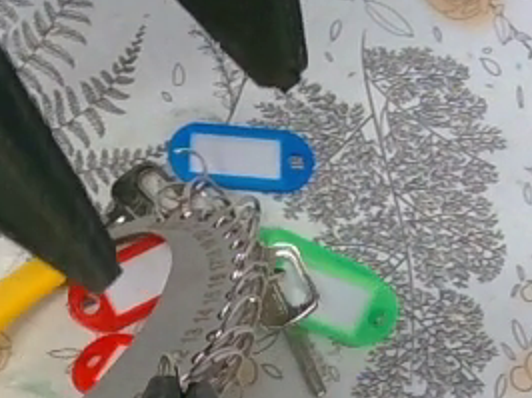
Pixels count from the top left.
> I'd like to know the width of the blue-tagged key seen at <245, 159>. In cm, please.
2.2 cm
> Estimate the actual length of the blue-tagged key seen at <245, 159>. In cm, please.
4.8 cm
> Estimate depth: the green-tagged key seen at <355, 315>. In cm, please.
23.6 cm
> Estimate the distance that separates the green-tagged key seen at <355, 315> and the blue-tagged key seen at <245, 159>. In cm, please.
6.3 cm
